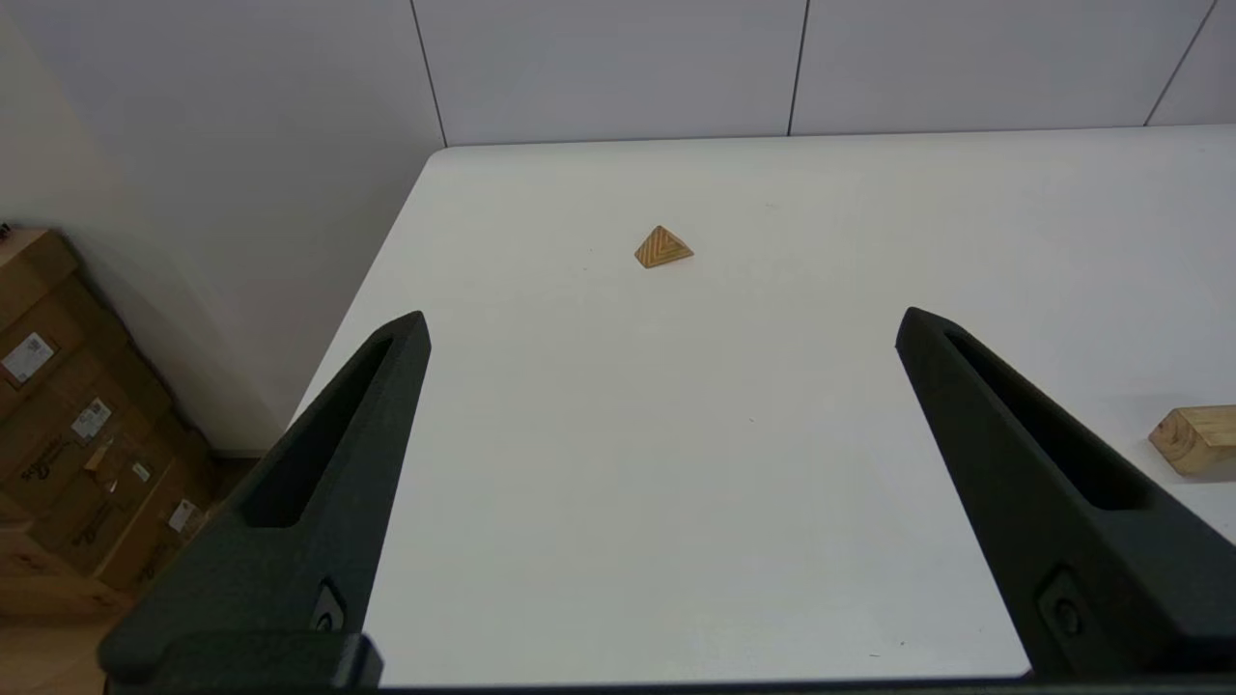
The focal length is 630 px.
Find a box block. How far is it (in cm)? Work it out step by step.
Location: (1193, 439)
Edge pixels: (1191, 407), (1194, 474)
Span in pixels = √((1194 − 1191)² + (474 − 407)²) = 67 px
Actual span ≈ 4.0 cm
Distance from the camera = focal length × actual span ÷ span in pixels = 630 × 4.0 ÷ 67 = 37.6 cm
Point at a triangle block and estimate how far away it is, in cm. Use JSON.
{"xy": [662, 248], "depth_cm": 55.2}
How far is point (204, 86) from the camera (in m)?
0.683
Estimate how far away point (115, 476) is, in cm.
98.3
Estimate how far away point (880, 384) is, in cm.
43.7
